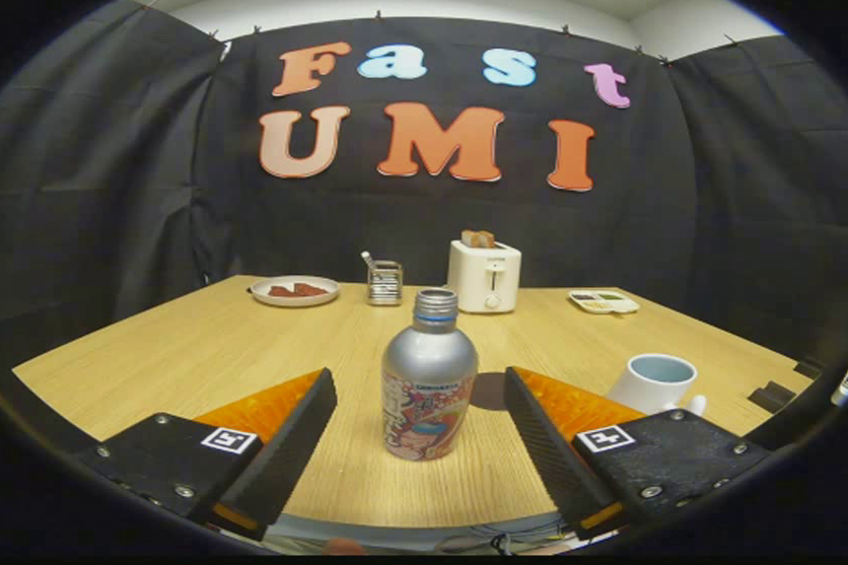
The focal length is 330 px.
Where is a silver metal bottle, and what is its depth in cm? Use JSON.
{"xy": [430, 377], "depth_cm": 18.8}
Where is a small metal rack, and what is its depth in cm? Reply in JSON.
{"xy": [382, 281], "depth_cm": 63.6}
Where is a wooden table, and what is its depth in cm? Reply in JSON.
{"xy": [190, 358], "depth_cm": 35.0}
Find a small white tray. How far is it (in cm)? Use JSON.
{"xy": [604, 300], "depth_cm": 65.5}
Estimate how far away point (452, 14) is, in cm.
72.1
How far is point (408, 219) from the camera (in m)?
0.830
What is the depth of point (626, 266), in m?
0.789
